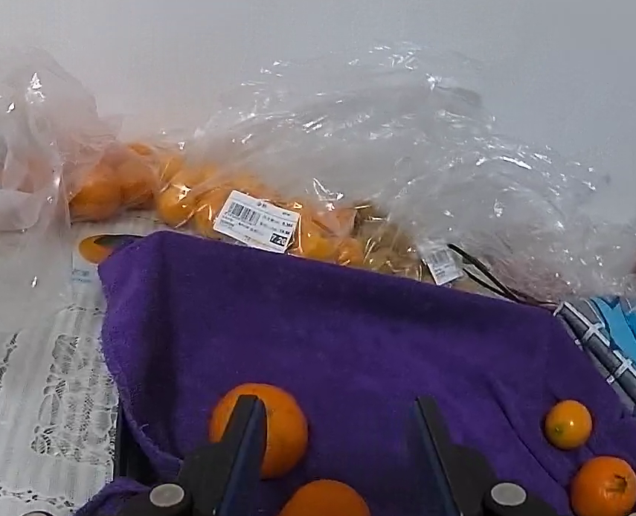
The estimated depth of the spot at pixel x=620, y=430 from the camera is twenty-six centimetres.
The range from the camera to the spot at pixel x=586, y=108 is forty-seven centimetres.
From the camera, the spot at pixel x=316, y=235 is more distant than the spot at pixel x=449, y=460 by twenty-six centimetres.
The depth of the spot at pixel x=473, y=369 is thirty centimetres.
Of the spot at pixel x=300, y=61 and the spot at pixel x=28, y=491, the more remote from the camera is the spot at pixel x=300, y=61.
